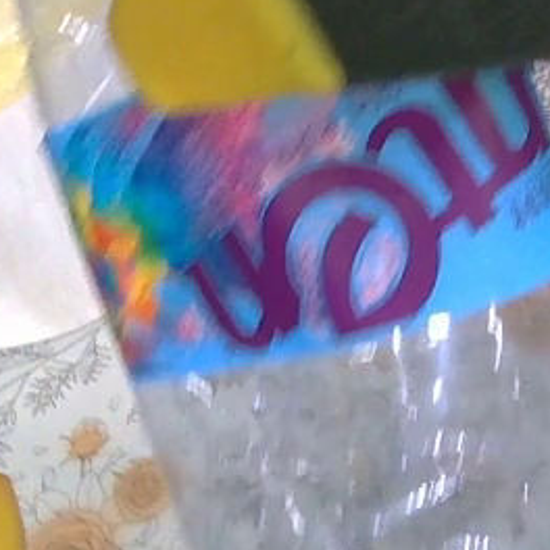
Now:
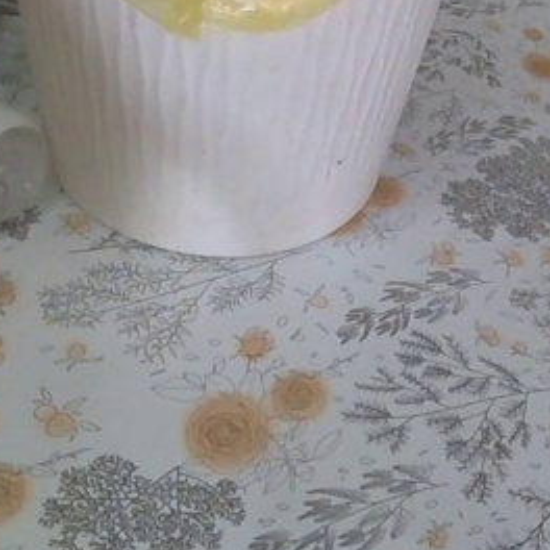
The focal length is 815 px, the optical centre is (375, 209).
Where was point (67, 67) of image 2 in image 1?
out of view
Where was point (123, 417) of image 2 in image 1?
out of view
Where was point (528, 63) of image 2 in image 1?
hidden
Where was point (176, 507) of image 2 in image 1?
out of view
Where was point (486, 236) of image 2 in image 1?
hidden
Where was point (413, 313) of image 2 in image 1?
hidden
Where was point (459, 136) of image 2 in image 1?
hidden
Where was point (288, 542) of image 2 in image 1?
out of view
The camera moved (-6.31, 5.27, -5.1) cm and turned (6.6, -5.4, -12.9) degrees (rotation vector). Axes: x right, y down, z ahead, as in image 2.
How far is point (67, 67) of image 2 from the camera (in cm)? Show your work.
Match in image 1: out of view, so can't triangulate
Depth ≈ 40.2 cm
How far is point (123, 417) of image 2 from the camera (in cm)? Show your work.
Match in image 1: out of view, so can't triangulate
Depth ≈ 38.8 cm
